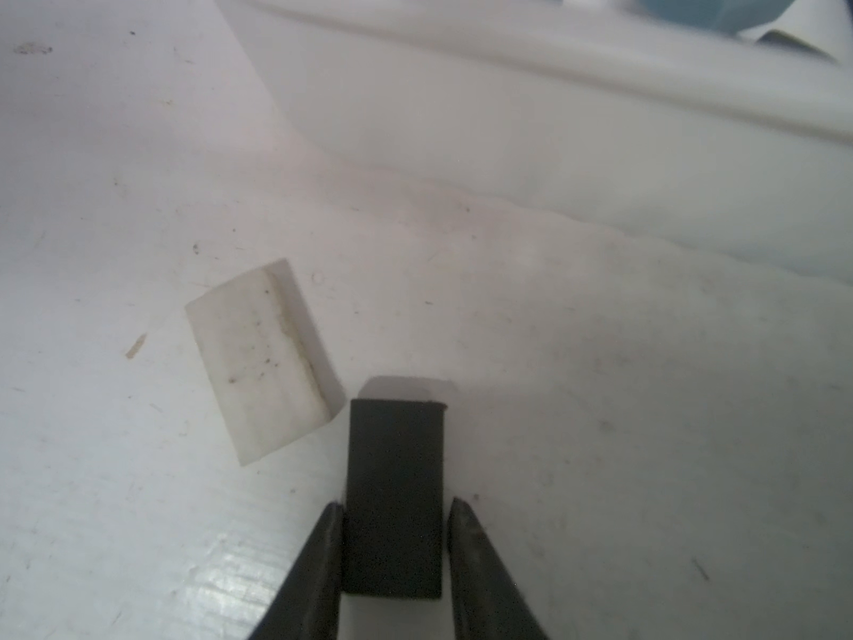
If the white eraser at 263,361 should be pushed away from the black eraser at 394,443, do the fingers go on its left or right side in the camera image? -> right
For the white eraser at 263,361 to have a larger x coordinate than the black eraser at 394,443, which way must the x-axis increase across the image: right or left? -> left
